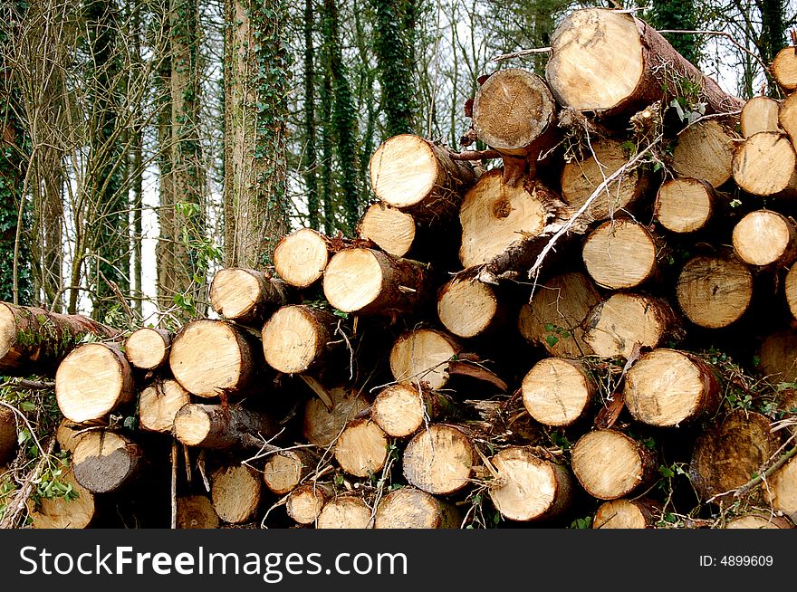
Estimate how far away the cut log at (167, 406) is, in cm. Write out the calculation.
Endpoints: (164, 379), (164, 433)
True size ~ 27.8 cm
Apparent size = 433 - 379 = 54 px
Focal length ~ 780 px
Distance from the camera = focal length * true size / apparent size = 780 * 27.8 / 54 = 401.6 cm
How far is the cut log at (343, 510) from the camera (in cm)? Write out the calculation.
Endpoints: (319, 514), (371, 514)
True size ~ 25.5 cm
Apparent size = 371 - 319 = 52 px
Distance from the camera = focal length * true size / apparent size = 780 * 25.5 / 52 = 382.5 cm
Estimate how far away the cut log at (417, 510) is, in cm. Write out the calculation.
Endpoints: (375, 515), (460, 515)
True size ~ 39.5 cm
Apparent size = 460 - 375 = 85 px
Distance from the camera = focal length * true size / apparent size = 780 * 39.5 / 85 = 362.5 cm
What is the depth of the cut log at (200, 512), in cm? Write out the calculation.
Endpoints: (176, 521), (220, 521)
True size ~ 24.1 cm
Apparent size = 220 - 176 = 44 px
Distance from the camera = focal length * true size / apparent size = 780 * 24.1 / 44 = 427.2 cm
